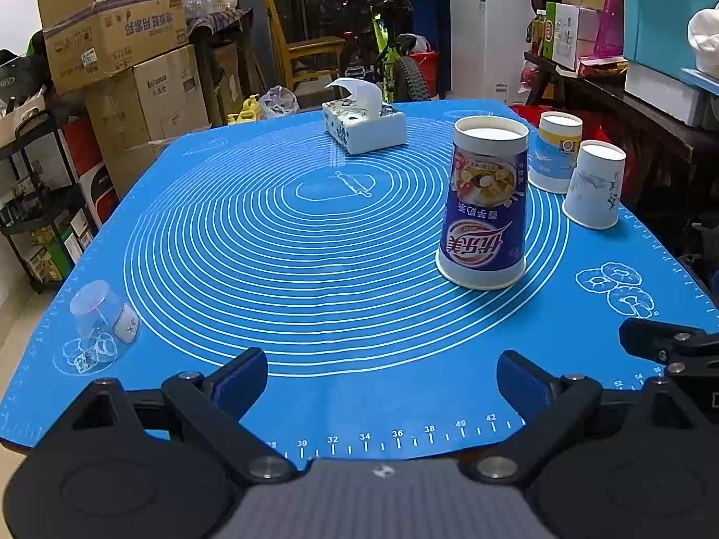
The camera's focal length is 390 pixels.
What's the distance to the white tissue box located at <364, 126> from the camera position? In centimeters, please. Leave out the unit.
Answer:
51.5
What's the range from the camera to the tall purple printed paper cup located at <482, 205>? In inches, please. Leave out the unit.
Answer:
10.8
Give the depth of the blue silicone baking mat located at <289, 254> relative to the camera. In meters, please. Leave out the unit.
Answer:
0.366
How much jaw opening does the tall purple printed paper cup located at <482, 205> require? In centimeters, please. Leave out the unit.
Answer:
6.1
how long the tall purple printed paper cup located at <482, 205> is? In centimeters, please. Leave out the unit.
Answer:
13.8
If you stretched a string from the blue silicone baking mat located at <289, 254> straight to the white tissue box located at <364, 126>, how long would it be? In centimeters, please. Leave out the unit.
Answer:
24.2
